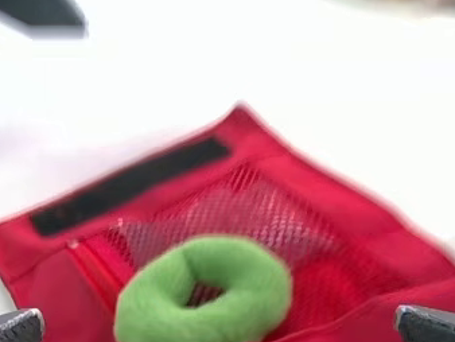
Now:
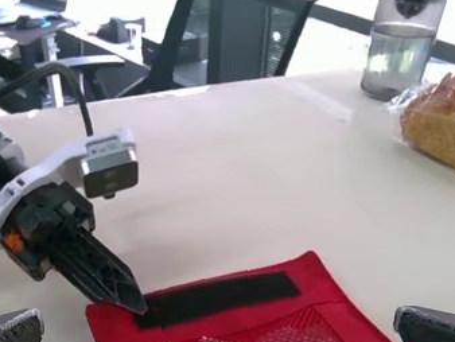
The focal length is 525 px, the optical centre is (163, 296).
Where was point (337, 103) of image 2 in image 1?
out of view
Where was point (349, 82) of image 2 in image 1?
out of view
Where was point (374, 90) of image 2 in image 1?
out of view
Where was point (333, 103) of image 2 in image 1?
out of view
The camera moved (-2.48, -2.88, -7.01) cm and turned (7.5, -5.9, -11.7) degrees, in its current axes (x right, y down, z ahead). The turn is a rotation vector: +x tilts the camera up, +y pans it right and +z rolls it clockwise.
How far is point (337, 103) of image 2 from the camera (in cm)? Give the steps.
Match in image 1: out of view, so can't triangulate
Estimated depth ≈ 72.3 cm
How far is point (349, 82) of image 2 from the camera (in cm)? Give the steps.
Match in image 1: out of view, so can't triangulate
Estimated depth ≈ 78.6 cm
